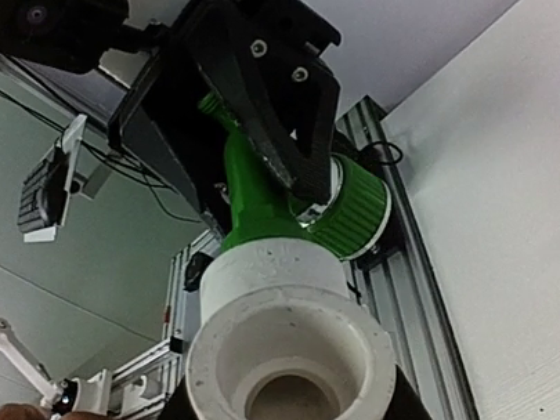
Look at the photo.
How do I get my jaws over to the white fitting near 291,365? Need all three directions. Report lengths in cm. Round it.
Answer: 0 cm to the left, 1 cm up and 0 cm back to reach the white fitting near 291,365.
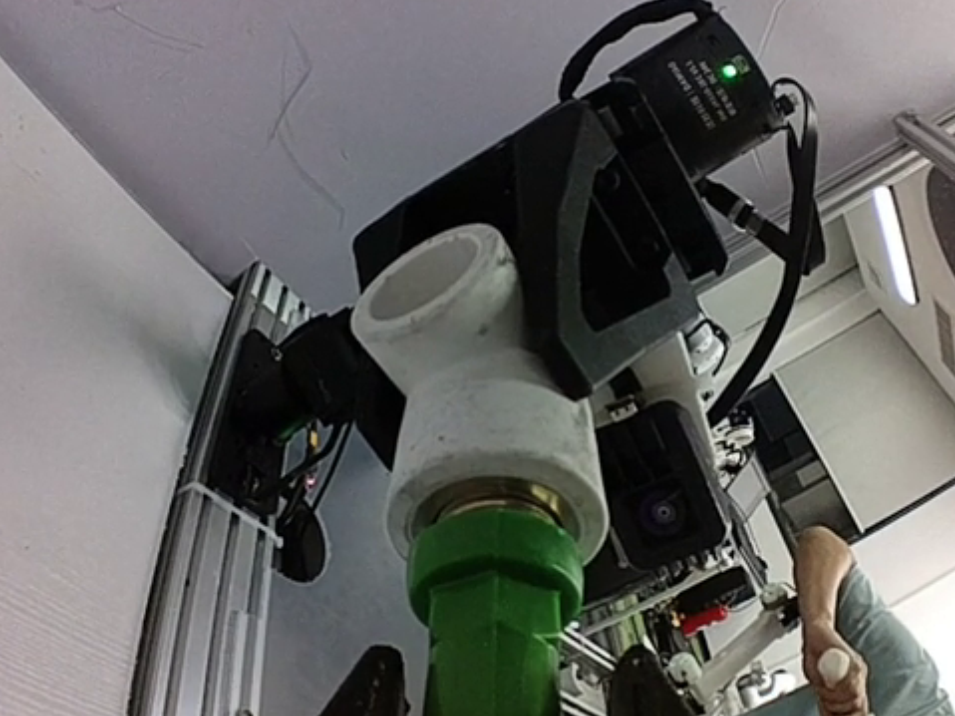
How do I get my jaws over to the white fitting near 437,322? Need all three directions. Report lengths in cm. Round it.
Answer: 1 cm to the left, 4 cm up and 5 cm forward to reach the white fitting near 437,322.
